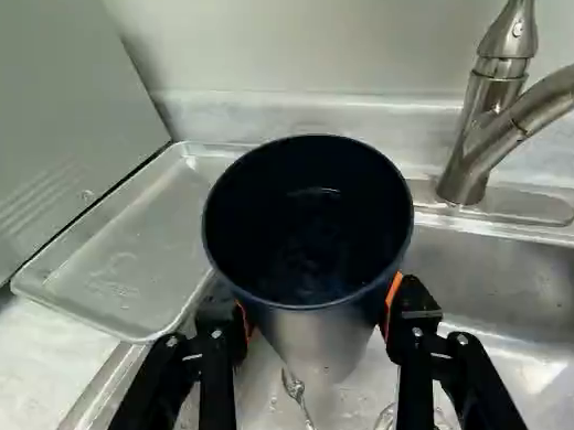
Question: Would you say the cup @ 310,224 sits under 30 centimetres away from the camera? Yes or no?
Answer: yes

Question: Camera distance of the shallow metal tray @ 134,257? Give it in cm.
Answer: It's 35.4 centimetres away.

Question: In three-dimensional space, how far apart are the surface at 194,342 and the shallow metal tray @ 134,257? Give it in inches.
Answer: roughly 10.7 inches

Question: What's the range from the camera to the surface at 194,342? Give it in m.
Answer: Around 0.127 metres.

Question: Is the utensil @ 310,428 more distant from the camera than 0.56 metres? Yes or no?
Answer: no

